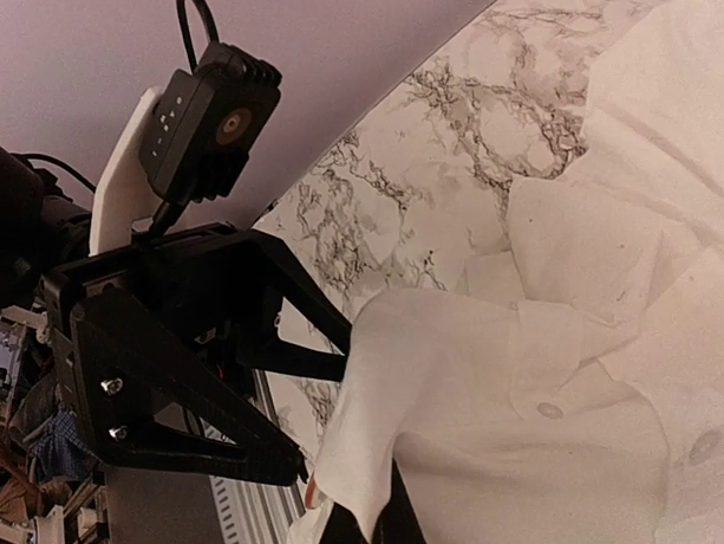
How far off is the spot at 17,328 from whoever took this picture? Close to 246.5 cm.
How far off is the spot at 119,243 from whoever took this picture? Close to 14.0 cm.
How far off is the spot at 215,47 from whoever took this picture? Close to 10.8 cm.
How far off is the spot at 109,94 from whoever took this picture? Close to 42.6 cm.
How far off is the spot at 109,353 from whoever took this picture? Close to 10.0 cm.
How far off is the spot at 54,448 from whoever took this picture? Close to 51.7 cm.
